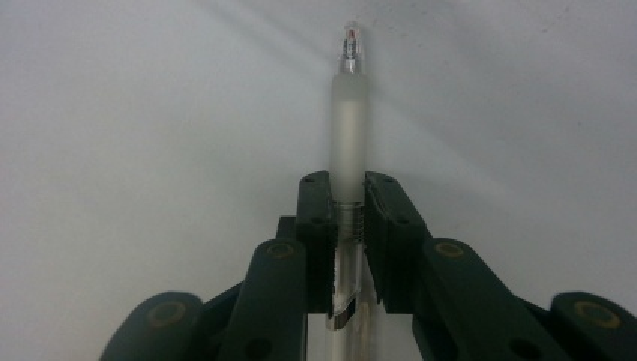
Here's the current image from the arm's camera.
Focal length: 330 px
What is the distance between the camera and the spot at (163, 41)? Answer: 4.7 inches
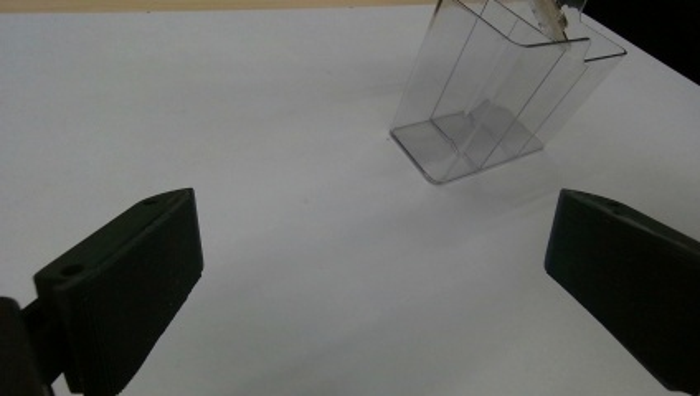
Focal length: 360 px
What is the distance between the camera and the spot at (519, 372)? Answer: 7.0 inches
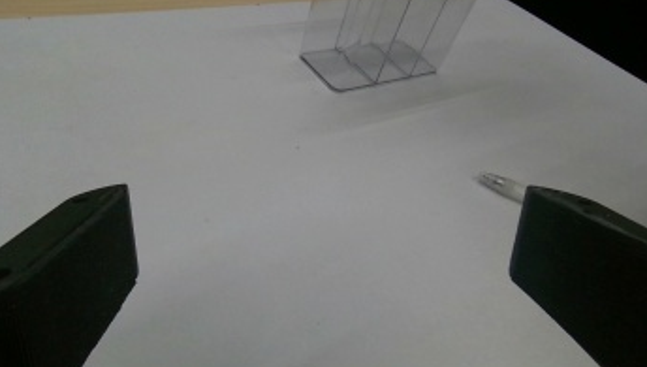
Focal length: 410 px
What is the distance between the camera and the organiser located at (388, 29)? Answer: 13.4 inches
